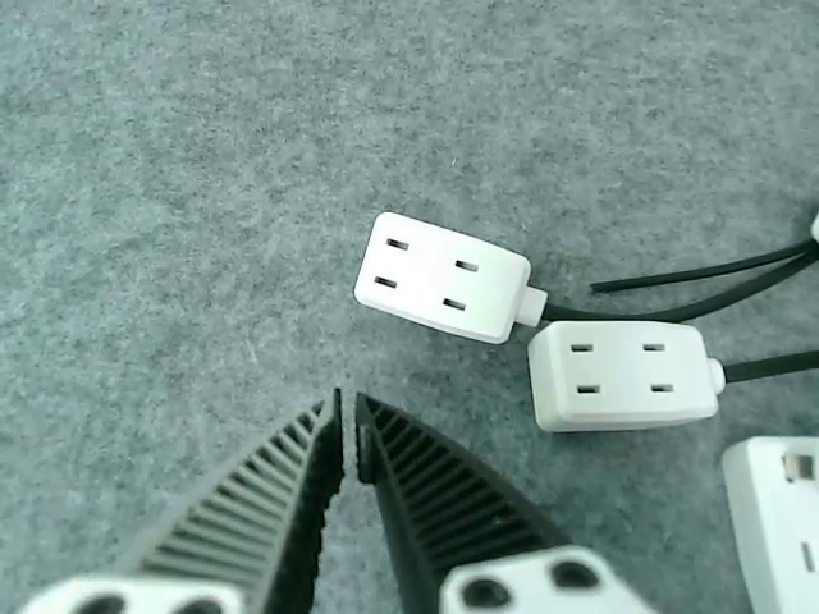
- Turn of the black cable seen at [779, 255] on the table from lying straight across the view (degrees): 12
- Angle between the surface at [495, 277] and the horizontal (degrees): 20
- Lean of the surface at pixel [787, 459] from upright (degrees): 82
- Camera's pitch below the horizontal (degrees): 67
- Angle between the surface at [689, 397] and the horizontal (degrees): 12
